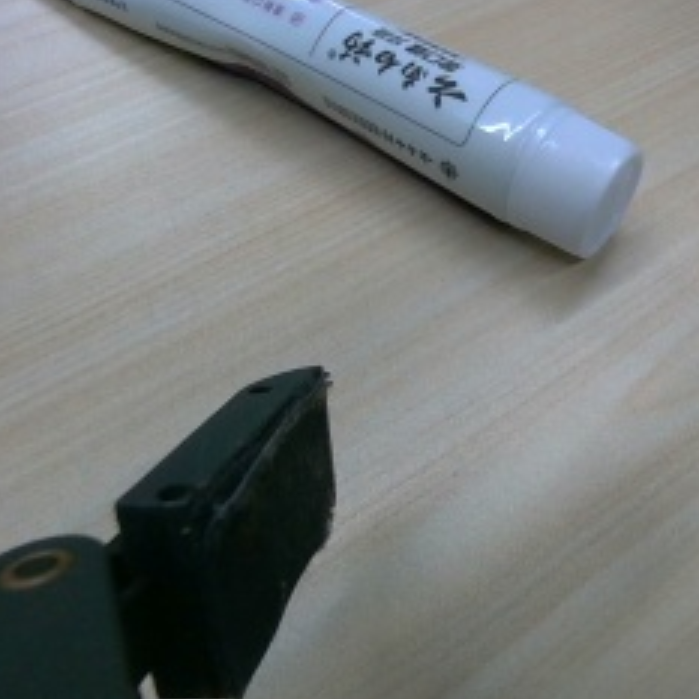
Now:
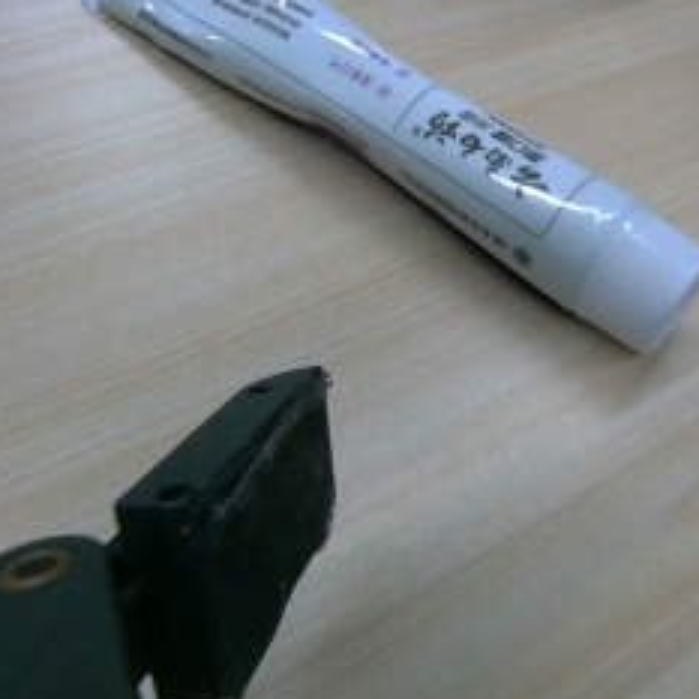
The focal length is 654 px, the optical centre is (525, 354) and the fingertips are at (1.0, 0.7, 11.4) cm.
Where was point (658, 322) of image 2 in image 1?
[589, 220]
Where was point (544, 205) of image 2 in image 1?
[462, 112]
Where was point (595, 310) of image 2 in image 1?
[526, 215]
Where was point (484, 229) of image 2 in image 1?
[409, 147]
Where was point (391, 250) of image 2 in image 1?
[325, 183]
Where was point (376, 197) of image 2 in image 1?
[304, 132]
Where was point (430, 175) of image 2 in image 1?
[351, 98]
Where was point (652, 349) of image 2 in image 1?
[593, 254]
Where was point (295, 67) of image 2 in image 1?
[207, 5]
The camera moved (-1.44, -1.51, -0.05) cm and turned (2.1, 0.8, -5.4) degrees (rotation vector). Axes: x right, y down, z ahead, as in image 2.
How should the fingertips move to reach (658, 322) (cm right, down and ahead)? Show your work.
Same point in image 1: (589, 220)
Lens distortion: small
With the camera's turn undone = (589, 220) rotated by (-2.1, -0.8, 5.4) degrees = (591, 251)
Parallax in y = 251 - 322 = -71 px
Pixels from centre = 251 - 354 = -103 px
Depth = (focal length * move down - pixels from centre * move ahead) / parallax = (654 * (-1.51) - (-103) * (-0.05)) / (-71) = (-987.54 - 5.15) / (-71) = -992.69 / (-71) = 14.0 cm
Right of the camera = (x - centre x) * depth / focal length = (658 - 525) * 14.0 / 654 = 2.8 cm
Down from the camera = (y - centre y) * depth / focal length = (322 - 354) * 14.0 / 654 = -0.7 cm
From the fingertips = (right, down, depth) - fingertips = (2.8, -0.7, 14.0) - (1.0, 0.7, 11.4) = (1.8, -1.4, 2.6) cm
Would the fingertips close on that exact spot? no
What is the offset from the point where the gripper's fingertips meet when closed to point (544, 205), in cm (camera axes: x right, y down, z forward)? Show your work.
Same point in image 1: (462, 112)
Lens distortion: small
With the camera's turn undone = (462, 112) rotated by (-2.1, -0.8, 5.4) degrees = (475, 133)
Parallax in y = 133 - 205 = -72 px
Pixels from centre = 133 - 354 = -221 px
Depth = (focal length * move down - pixels from centre * move ahead) / parallax = (654 * (-1.51) - (-221) * (-0.05)) / (-72) = (-987.54 - 11.05) / (-72) = -998.59 / (-72) = 13.9 cm
Right of the camera = (x - centre x) * depth / focal length = (544 - 525) * 13.9 / 654 = 0.4 cm
Down from the camera = (y - centre y) * depth / focal length = (205 - 354) * 13.9 / 654 = -3.2 cm
From the fingertips = (right, down, depth) - fingertips = (0.4, -3.2, 13.9) - (1.0, 0.7, 11.4) = (-0.6, -3.9, 2.5) cm
Would the fingertips close on that exact spot? no
